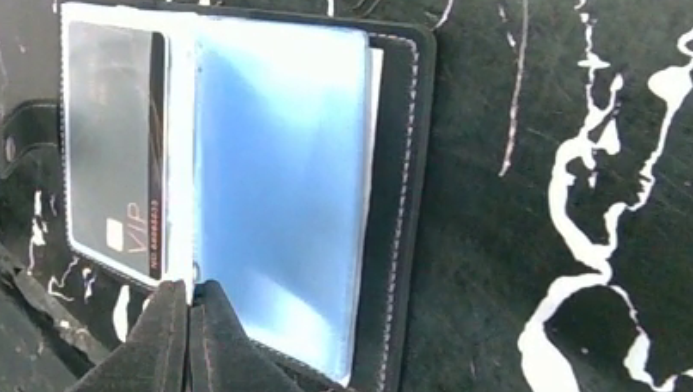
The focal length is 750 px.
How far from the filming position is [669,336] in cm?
16.8

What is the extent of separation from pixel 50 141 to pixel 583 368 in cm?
21.8

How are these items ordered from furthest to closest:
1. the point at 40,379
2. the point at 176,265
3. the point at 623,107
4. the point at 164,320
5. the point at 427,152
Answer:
the point at 40,379, the point at 176,265, the point at 427,152, the point at 623,107, the point at 164,320

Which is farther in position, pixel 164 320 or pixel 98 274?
pixel 98 274

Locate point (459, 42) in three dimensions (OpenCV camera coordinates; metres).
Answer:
(0.025, -0.036, 0.181)

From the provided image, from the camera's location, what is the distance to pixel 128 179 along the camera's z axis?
25.0 centimetres

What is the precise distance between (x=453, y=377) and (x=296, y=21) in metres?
0.102

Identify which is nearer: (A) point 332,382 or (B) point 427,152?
(B) point 427,152

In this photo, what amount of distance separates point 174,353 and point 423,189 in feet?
0.347

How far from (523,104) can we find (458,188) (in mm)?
26

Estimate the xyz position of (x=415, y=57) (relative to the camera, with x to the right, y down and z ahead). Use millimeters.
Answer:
(15, -33, 184)

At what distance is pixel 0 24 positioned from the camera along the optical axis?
0.989ft

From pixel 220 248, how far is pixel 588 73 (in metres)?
0.115

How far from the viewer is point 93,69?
0.251 metres

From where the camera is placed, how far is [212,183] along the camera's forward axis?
0.225m

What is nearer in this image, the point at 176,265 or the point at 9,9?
the point at 176,265

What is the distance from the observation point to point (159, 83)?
0.231m

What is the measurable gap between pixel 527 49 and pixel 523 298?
57 millimetres

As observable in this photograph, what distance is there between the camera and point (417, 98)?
0.185 metres

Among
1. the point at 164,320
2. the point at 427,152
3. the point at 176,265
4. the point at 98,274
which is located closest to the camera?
the point at 164,320

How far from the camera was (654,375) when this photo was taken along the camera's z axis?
17.1cm

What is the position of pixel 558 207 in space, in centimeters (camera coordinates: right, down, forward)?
(4.5, 0.2, 17.6)

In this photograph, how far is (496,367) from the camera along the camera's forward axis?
193mm
